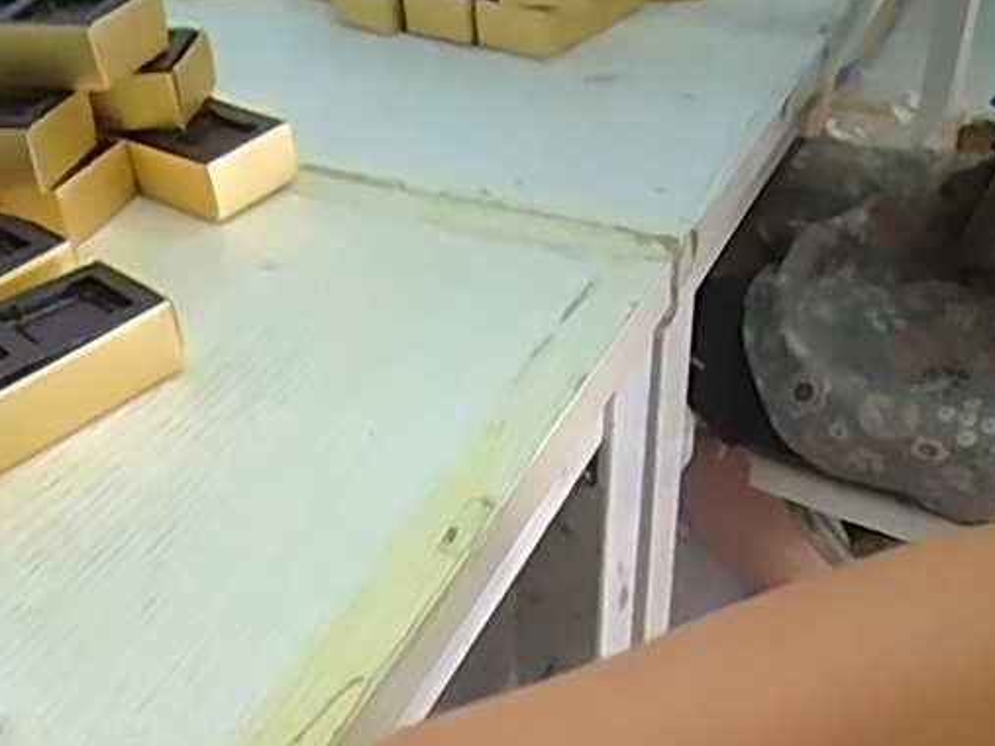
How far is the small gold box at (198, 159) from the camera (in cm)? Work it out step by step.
Endpoints: (136, 190), (291, 130)
Physical span ~ 8.2 cm
Apparent span = sqrt((291 - 136)**2 + (190 - 130)**2) = 166 px
Focal length ~ 1140 px
Depth = focal length * physical span / apparent span = 1140 * 8.2 / 166 = 56.3 cm
